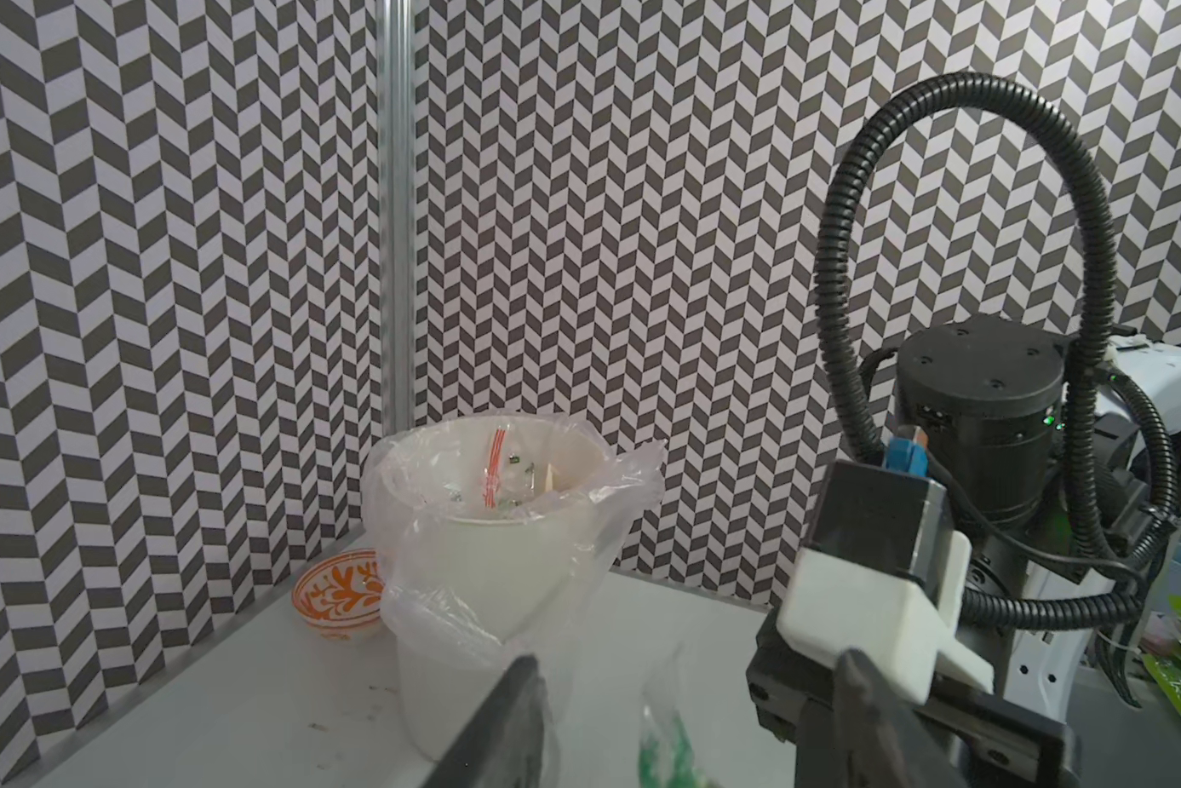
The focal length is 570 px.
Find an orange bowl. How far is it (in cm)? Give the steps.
Location: (341, 589)
Edge pixels: (330, 558), (347, 640)
Size in pixels = √((347 − 330)² + (640 − 558)²) = 84 px
Actual size ≈ 8.8 cm
Distance = focal length × actual size / size in pixels = 570 × 8.8 / 84 = 59.7 cm
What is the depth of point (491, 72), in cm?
68.4
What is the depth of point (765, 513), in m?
0.752
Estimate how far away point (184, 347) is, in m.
0.514
